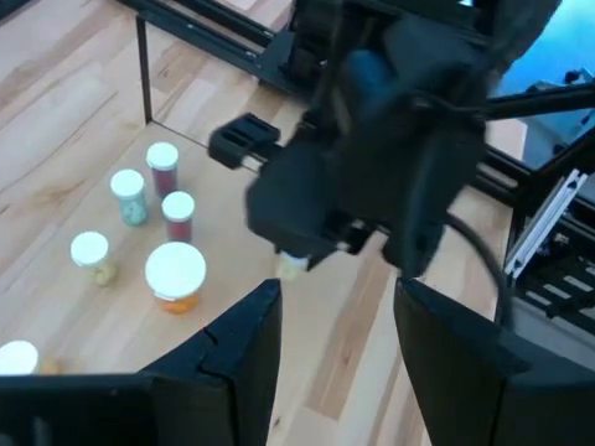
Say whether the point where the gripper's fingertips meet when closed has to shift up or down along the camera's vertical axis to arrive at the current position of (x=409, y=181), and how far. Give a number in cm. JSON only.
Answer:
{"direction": "up", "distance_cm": 3.7}

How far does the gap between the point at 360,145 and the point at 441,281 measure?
0.382 m

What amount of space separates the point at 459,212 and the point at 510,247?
0.269ft

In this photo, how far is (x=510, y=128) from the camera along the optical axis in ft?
2.134

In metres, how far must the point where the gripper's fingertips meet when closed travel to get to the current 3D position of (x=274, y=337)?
0.027

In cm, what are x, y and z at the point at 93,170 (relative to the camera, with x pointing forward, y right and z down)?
(45.0, -22.9, -5.9)

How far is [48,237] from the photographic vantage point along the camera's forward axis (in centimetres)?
40.6

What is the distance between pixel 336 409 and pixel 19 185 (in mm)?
403

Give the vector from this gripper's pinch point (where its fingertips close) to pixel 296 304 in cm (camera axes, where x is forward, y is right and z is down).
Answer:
(32.7, -1.2, 6.8)

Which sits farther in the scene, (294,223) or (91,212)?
(91,212)

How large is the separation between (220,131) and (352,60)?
140mm

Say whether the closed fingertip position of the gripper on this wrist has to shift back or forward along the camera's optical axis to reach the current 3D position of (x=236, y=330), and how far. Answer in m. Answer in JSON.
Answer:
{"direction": "back", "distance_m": 0.035}

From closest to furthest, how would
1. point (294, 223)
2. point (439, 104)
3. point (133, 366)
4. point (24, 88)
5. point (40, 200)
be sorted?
point (439, 104) → point (294, 223) → point (133, 366) → point (40, 200) → point (24, 88)

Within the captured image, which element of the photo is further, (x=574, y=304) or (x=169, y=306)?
(x=574, y=304)

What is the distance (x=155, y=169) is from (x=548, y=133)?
2203 mm

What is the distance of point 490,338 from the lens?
0.228 feet

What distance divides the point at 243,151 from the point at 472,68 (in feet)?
0.592

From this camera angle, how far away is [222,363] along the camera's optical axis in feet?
0.204

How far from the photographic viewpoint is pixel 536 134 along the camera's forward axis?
6.508 ft

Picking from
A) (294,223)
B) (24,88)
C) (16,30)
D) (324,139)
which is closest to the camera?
(294,223)

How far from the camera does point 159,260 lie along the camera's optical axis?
313 millimetres

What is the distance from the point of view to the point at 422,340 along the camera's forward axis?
0.087 meters

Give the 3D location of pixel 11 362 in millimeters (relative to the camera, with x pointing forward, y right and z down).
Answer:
(262, -188, 92)

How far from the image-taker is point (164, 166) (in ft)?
1.162

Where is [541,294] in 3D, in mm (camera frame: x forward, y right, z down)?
(686, 423, 124)

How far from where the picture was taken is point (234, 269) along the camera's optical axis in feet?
1.281

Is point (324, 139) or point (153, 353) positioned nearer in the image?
point (324, 139)
